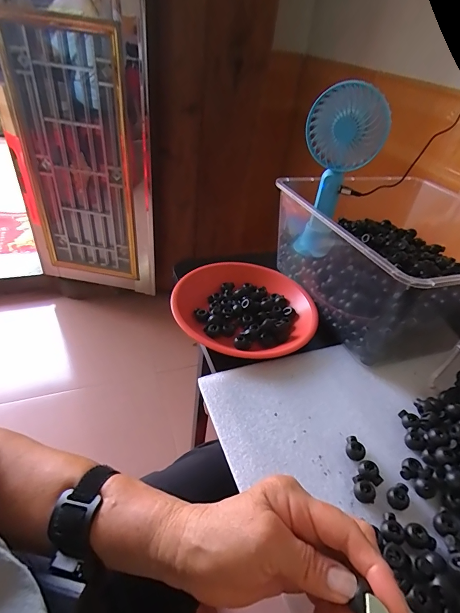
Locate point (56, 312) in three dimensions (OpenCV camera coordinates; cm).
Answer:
(-78.7, 2.7, 156.9)

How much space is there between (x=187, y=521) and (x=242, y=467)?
0.301 feet

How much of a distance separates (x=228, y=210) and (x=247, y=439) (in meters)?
1.320

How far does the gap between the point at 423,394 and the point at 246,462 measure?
22.6 cm

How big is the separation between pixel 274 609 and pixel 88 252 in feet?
4.204

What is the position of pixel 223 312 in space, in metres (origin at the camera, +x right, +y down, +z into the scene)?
(-0.009, 0.008, 0.467)

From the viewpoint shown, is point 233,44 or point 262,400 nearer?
point 262,400

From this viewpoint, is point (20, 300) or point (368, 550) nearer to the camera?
point (368, 550)

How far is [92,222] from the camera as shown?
1284 millimetres

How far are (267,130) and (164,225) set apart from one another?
0.576 metres

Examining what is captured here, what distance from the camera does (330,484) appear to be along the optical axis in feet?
1.026

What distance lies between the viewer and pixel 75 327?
1626 millimetres

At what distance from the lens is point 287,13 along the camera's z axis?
1.064 m

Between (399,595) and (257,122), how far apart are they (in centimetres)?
135.6

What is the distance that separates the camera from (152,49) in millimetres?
1015

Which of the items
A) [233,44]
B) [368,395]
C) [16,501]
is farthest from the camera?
[233,44]

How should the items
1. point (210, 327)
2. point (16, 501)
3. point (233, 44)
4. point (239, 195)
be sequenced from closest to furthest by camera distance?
1. point (16, 501)
2. point (210, 327)
3. point (233, 44)
4. point (239, 195)

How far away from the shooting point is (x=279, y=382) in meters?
0.392

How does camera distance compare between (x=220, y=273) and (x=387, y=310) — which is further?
(x=220, y=273)

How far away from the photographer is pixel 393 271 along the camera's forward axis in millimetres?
334

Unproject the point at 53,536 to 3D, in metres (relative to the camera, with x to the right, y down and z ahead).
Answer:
(-0.129, 0.167, 0.252)

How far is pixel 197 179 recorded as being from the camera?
4.490ft

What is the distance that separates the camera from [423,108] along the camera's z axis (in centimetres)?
84.8
